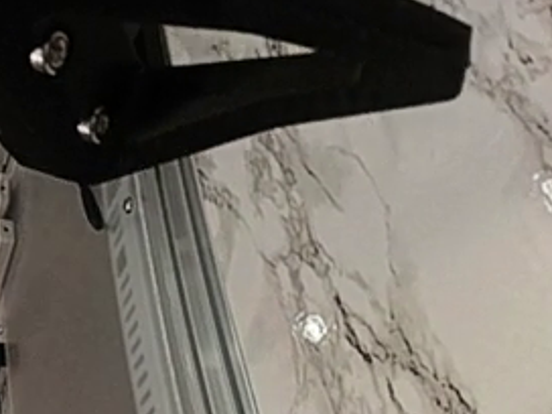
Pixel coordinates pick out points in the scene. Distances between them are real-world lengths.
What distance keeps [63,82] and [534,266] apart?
12.6 centimetres

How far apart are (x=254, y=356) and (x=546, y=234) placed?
153mm

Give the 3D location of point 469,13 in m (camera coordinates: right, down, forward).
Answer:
(0.060, -0.059, 0.203)

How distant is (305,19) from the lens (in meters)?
0.093

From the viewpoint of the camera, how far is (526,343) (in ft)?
0.575

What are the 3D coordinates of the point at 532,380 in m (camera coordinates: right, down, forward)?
(0.066, 0.047, 0.172)

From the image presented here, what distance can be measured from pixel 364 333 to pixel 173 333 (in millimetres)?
156

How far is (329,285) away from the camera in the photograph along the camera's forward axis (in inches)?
9.93

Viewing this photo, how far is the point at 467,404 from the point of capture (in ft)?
0.623

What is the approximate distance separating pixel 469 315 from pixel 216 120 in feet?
0.358

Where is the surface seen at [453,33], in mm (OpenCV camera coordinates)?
(25, -24, 94)

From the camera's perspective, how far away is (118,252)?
1.468 ft

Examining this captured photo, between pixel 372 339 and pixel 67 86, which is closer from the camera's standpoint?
pixel 67 86

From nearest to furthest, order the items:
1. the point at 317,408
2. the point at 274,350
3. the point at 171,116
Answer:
1. the point at 171,116
2. the point at 317,408
3. the point at 274,350

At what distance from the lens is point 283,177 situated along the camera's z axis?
287 mm

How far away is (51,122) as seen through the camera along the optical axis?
119 millimetres

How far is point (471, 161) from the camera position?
19.9 centimetres

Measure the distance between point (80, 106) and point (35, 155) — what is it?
1.7 cm

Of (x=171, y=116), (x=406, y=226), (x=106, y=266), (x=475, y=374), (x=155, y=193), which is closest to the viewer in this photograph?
(x=171, y=116)

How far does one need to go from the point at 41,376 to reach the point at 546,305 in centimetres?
53.6

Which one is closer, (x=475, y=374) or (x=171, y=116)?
(x=171, y=116)

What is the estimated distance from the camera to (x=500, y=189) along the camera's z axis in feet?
0.616

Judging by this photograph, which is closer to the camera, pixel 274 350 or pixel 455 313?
pixel 455 313
